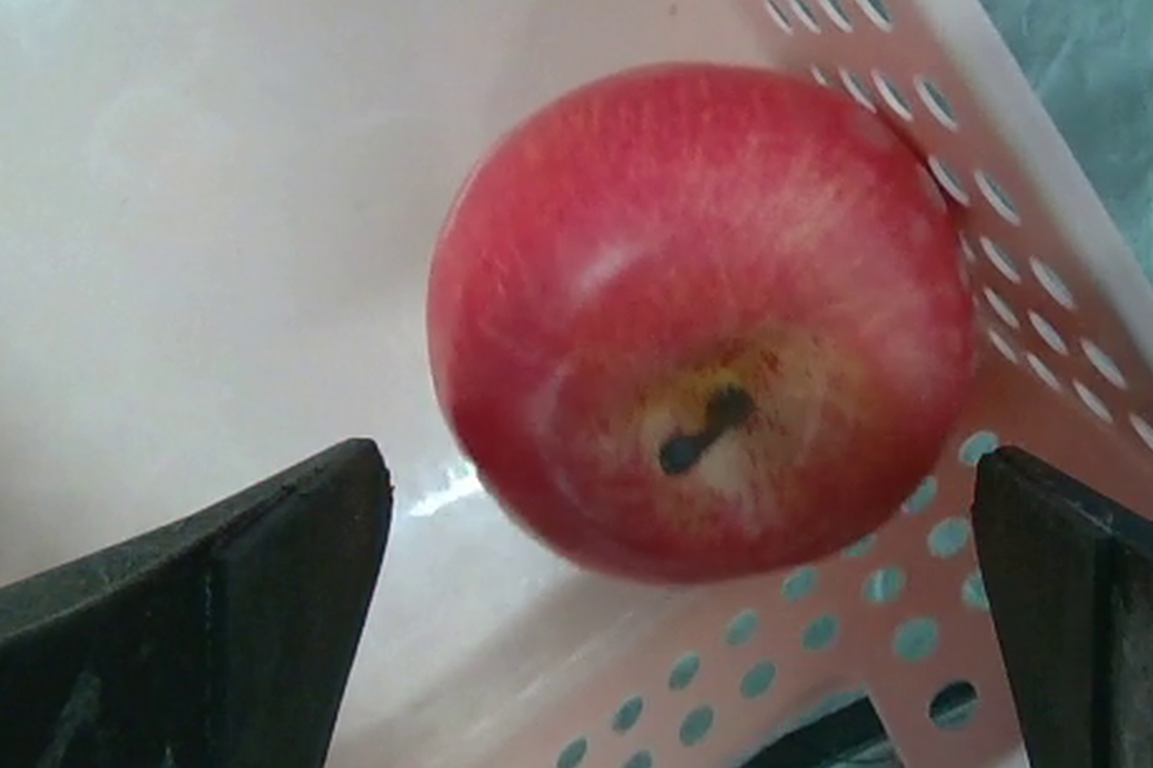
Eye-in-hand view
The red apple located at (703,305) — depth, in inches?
4.8 inches or so.
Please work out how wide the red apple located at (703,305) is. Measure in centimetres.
7.3 centimetres
